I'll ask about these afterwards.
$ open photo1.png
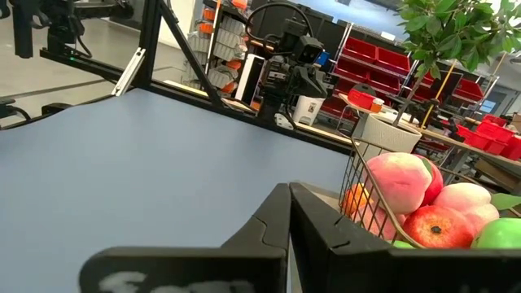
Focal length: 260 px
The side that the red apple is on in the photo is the right.
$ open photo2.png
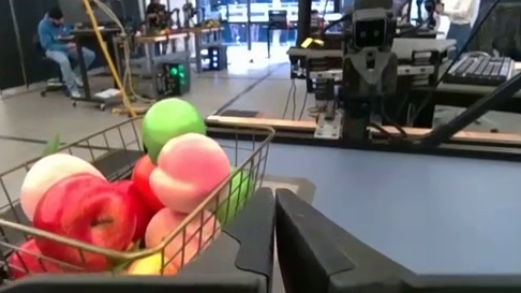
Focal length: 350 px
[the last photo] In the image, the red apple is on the left.
